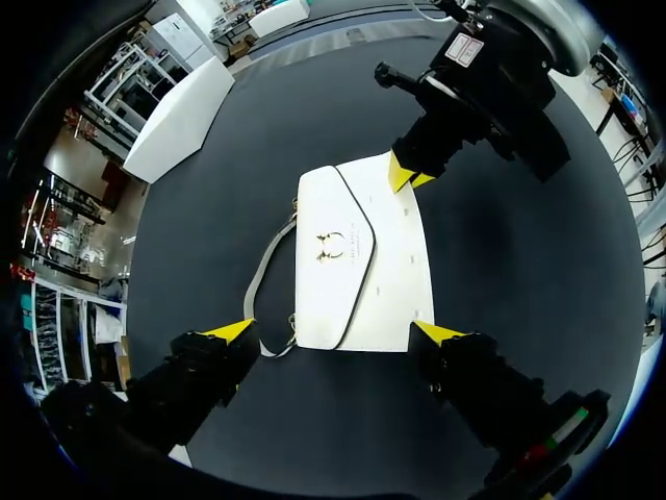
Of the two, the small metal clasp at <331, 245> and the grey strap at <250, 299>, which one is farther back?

The grey strap.

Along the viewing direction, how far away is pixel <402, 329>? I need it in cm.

17.3 centimeters.

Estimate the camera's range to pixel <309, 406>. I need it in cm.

22.4 centimeters.

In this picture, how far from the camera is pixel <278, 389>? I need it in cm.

24.2 centimeters.

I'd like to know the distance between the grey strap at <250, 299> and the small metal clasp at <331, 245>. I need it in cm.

15.4 centimeters.

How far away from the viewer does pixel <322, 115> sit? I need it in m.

0.358 meters.

